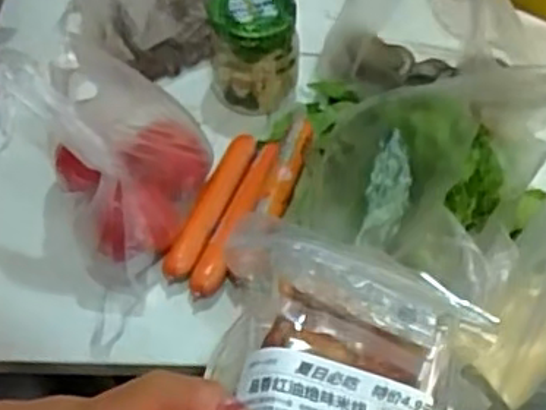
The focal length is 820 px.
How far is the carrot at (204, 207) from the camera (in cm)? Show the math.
Endpoints: (251, 136), (167, 279)
Physical span ~ 15.8 cm
Span in the image = sqrt((251 - 167)**2 + (279 - 136)**2) = 166 px
Distance from the camera = focal length * physical span / span in the image = 820 * 15.8 / 166 = 78.0 cm
